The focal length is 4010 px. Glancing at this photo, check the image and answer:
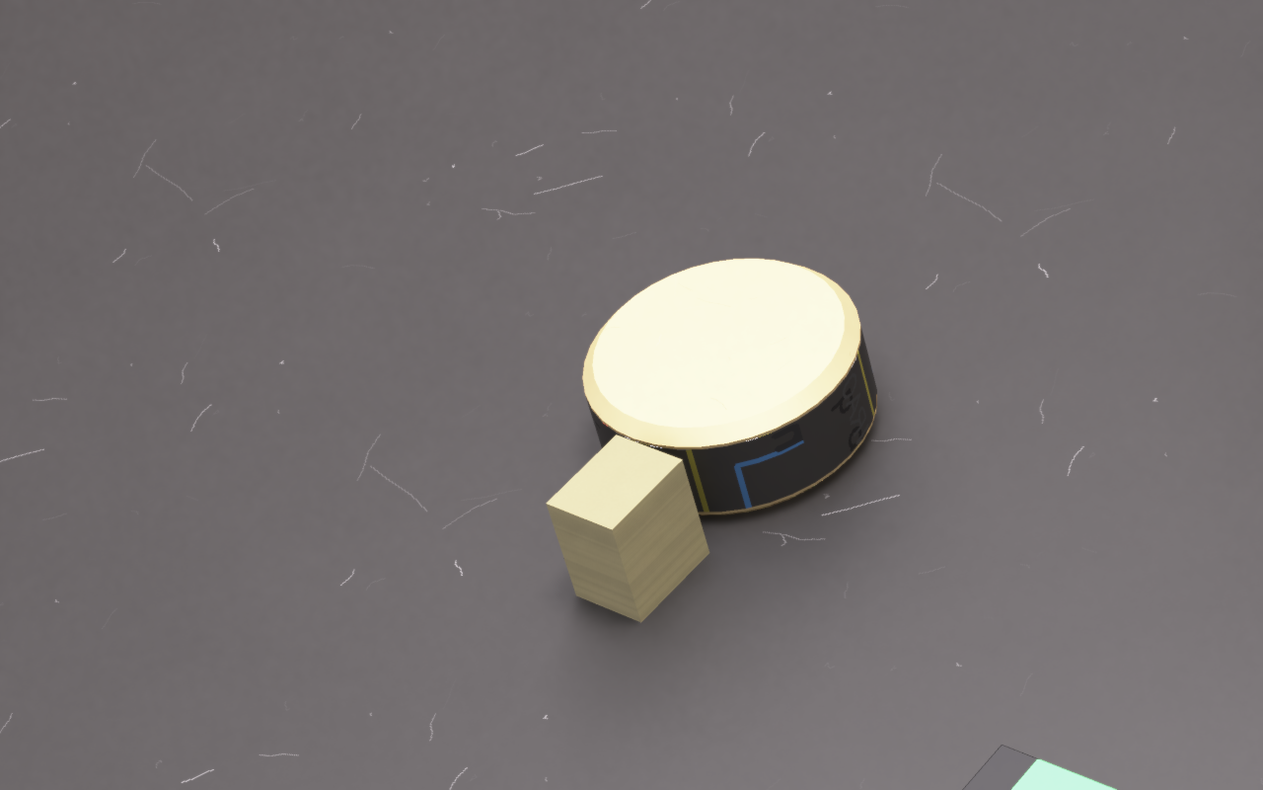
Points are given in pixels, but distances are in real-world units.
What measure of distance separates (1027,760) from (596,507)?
165mm

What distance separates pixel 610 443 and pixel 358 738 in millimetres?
112

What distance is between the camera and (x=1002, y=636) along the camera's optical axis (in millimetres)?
1123

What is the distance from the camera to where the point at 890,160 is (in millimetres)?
1303

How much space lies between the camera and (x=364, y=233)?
4.392 feet

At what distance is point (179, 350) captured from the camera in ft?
4.309

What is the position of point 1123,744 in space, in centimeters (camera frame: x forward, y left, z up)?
(108.1, -13.3, -9.4)

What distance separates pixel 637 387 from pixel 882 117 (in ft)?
0.591

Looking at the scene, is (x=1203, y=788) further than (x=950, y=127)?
No

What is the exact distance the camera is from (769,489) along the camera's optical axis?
1.178m

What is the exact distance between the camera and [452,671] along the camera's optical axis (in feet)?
3.822

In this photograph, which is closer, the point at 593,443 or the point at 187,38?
the point at 593,443

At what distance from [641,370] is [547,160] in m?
0.172

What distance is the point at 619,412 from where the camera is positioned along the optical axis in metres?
1.182

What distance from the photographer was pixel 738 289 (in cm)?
121.2

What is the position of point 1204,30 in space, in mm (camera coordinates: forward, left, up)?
(1317, -188, 120)

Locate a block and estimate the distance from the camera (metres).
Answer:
(629, 527), 1.145 metres

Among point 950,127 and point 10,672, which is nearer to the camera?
point 10,672
